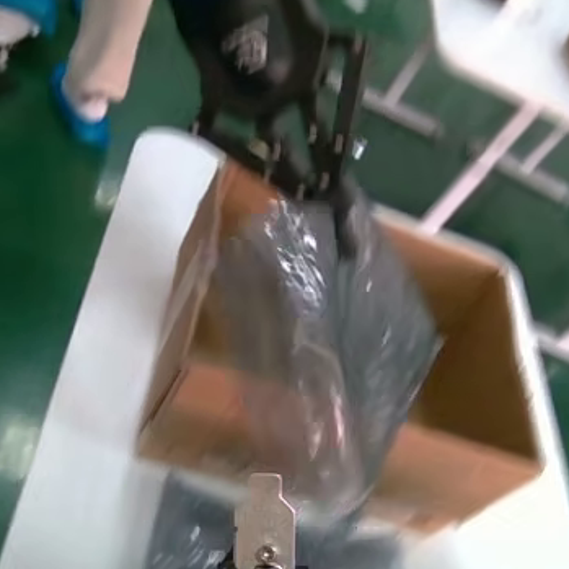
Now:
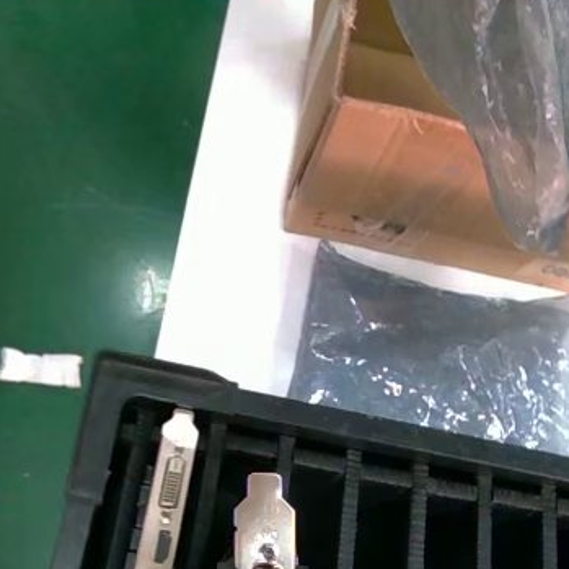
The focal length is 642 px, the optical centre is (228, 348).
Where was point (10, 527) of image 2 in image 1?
out of view
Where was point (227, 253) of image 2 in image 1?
[79, 478]
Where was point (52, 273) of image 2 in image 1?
out of view
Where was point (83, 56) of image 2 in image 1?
out of view
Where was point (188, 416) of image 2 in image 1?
out of view
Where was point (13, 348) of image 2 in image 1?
out of view
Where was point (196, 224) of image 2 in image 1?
[51, 447]
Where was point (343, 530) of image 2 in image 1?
out of view
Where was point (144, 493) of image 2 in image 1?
out of view
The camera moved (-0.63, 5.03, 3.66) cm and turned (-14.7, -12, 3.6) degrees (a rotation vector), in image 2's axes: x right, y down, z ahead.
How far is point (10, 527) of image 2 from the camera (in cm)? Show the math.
In image 1: out of view, so can't triangulate
Estimated depth ≈ 107.6 cm
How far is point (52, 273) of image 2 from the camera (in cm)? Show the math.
In image 1: out of view, so can't triangulate
Estimated depth ≈ 125.2 cm
